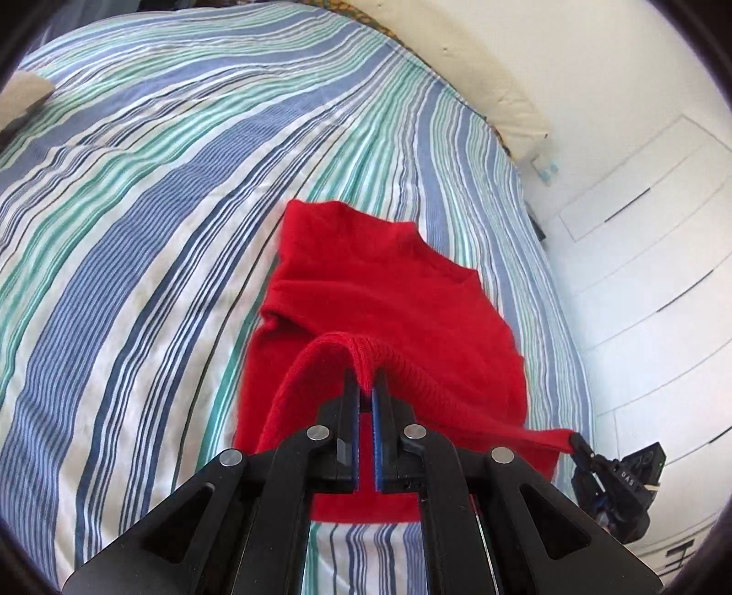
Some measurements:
<question>What is the distance between the camera and the red knitted sweater @ (389, 293) (millimeters)?</question>
<answer>287 mm</answer>
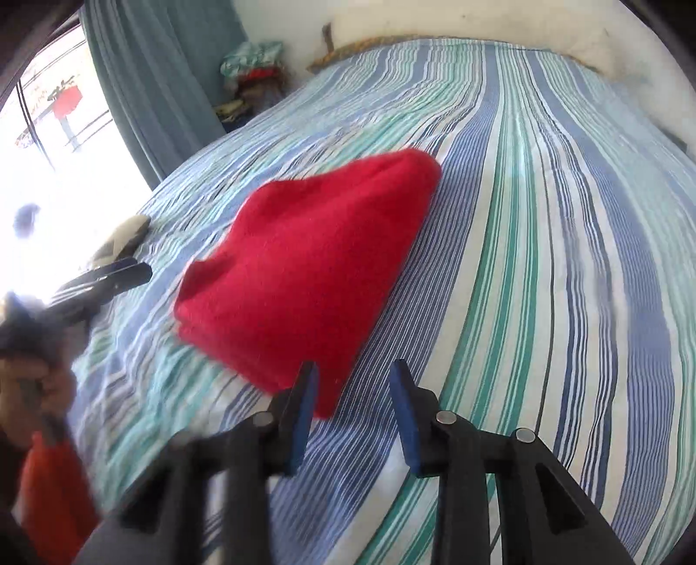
<question>What is the distance between the camera and point (556, 409) (millimeters)?</question>
<answer>101 mm</answer>
